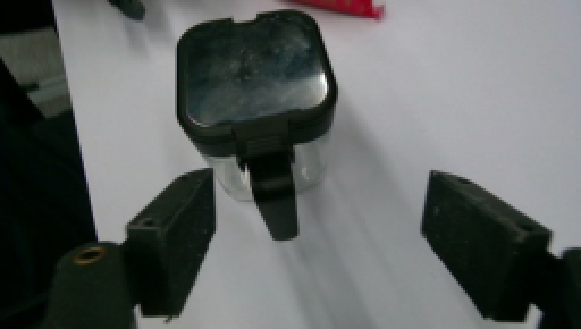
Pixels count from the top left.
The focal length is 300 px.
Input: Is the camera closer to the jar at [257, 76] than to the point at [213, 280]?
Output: yes
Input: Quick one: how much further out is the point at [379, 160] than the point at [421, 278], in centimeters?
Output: 3.7
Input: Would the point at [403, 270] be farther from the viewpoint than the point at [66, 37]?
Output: no
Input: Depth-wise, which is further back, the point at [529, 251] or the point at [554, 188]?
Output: point at [554, 188]
